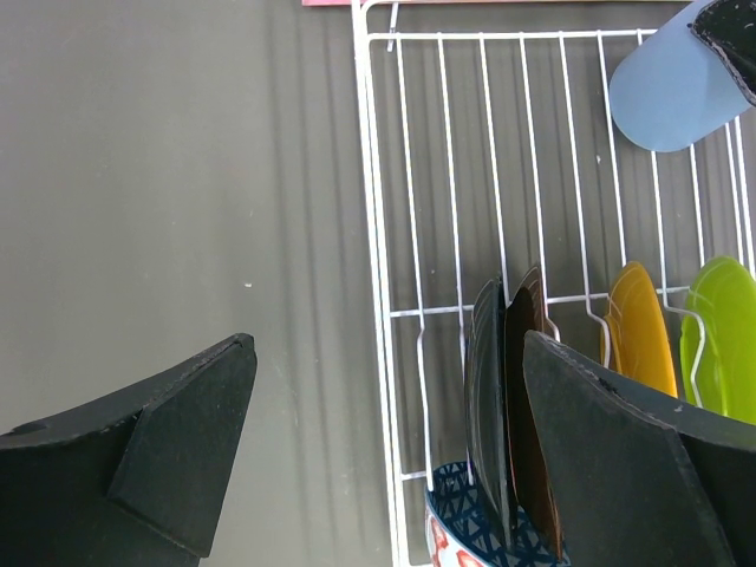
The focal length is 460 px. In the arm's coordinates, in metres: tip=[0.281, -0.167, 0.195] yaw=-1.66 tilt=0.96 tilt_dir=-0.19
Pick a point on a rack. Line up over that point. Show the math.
Rack: pixel (500, 165)
Where the gripper would land: (354, 331)
Offset right in the image: about 0.106 m
Offset up in the image: about 0.120 m
Image right, in the arm's axes = (cos(yaw), sin(yaw)) = (cos(-1.66), sin(-1.66)) = (-0.089, -0.996)
Image up, in the arm's axes = (-sin(yaw), cos(yaw)) = (0.996, -0.089)
Move = offset right * image right + offset up * image up = 0.106 * (-0.089, -0.996) + 0.120 * (0.996, -0.089) = (0.110, -0.116) m
Target = tip + move = (0.281, -0.167) + (0.110, -0.116) = (0.391, -0.283) m
Length of the move = sqrt(0.110^2 + (-0.116)^2) = 0.160 m
Lined up to begin with (within 0.02 m)? 0.160 >= 0.02, so no
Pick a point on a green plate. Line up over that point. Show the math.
Green plate: pixel (723, 292)
Where the gripper would land: (354, 331)
Offset right in the image: about 0.201 m
Offset up in the image: about 0.022 m
Image right, in the arm's axes = (cos(yaw), sin(yaw)) = (cos(-1.66), sin(-1.66)) = (-0.089, -0.996)
Image up, in the arm's axes = (-sin(yaw), cos(yaw)) = (0.996, -0.089)
Move = offset right * image right + offset up * image up = 0.201 * (-0.089, -0.996) + 0.022 * (0.996, -0.089) = (0.004, -0.202) m
Target = tip + move = (0.281, -0.167) + (0.004, -0.202) = (0.285, -0.369) m
Length of the move = sqrt(0.004^2 + (-0.202)^2) = 0.202 m
Lined up to begin with (within 0.02 m)? 0.202 >= 0.02, so no
